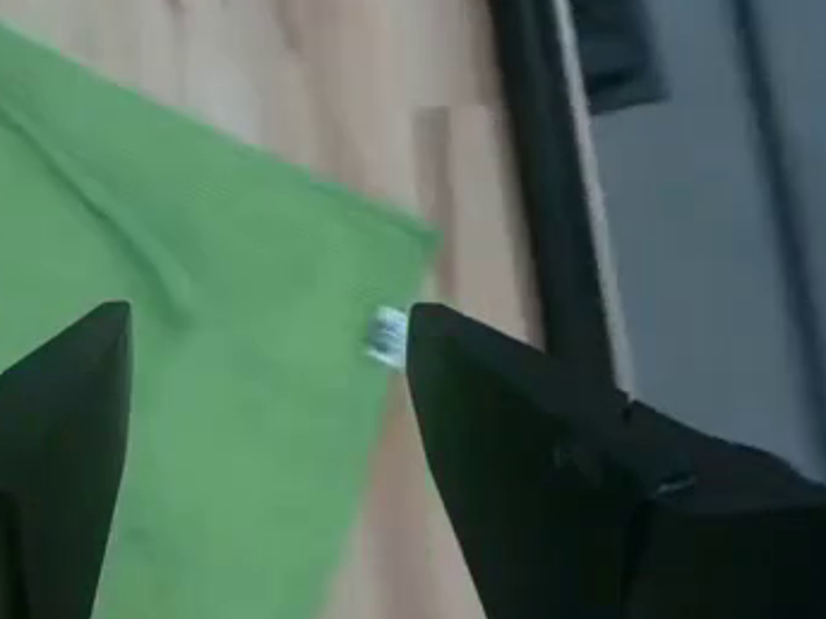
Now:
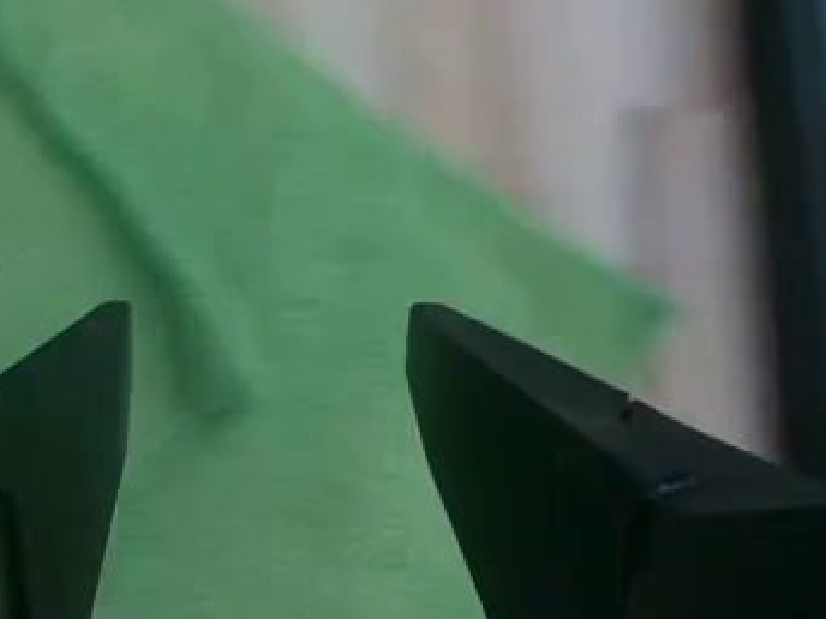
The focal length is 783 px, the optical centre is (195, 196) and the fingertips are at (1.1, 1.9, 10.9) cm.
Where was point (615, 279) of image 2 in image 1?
[420, 225]
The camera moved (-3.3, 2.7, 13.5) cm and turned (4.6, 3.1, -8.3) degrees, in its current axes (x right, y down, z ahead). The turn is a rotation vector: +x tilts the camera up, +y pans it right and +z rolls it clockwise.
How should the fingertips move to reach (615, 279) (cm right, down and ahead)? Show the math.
Match in image 1: (420, 225)
Lens distortion: small
With the camera's turn undone = (420, 225) rotated by (-4.6, -3.1, 8.3) degrees = (365, 316)
Parallax in x = 365 - 615 = -250 px
Pixels from centre = 365 - 195 = 170 px
Depth = (focal length × move right - pixels from centre × move ahead) / parallax = (783 × (-3.3) - 170 × 13.5) / (-250) = (-2583.9 - 2295) / (-250) = -4878.9 / (-250) = 19.5 cm
Right of the camera = (x - centre x) × depth / focal length = (615 - 195) × 19.5 / 783 = 10.5 cm
Down from the camera = (y - centre y) × depth / focal length = (279 - 196) × 19.5 / 783 = 2.1 cm
Offset = (right, down, depth) - fingertips = (10.5, 2.1, 19.5) - (1.1, 1.9, 10.9) = (9.4, 0.2, 8.6) cm
Between the fingers? no
